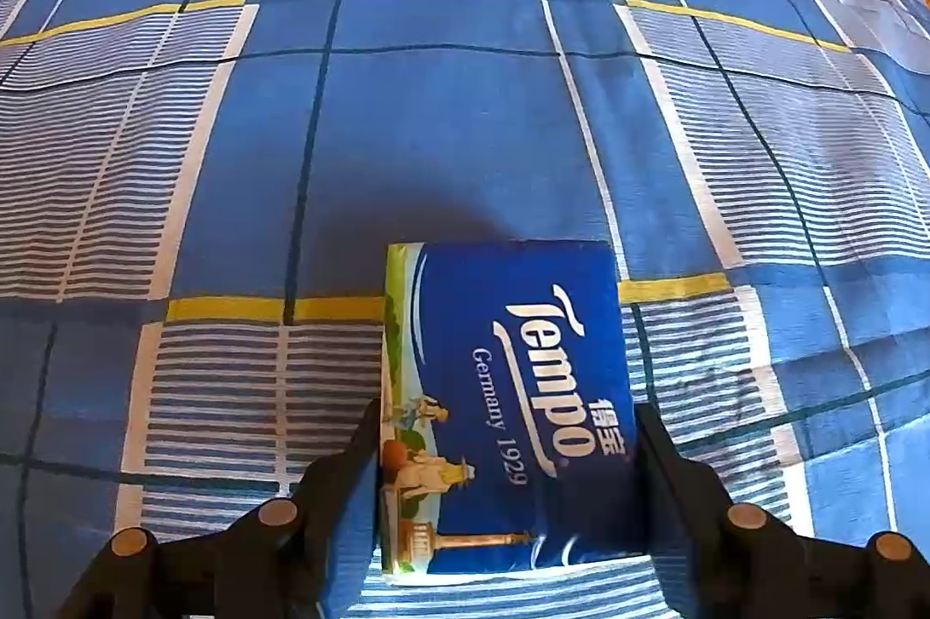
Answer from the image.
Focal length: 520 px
<question>Set the gripper width for the blue Tempo tissue pack: how wide is it? I need it in centimeters. Number only.</question>
<answer>4.9</answer>
<question>What depth would a depth sensor at the camera report for the blue Tempo tissue pack? I need it in centimeters. Number only.</question>
<answer>9.8</answer>
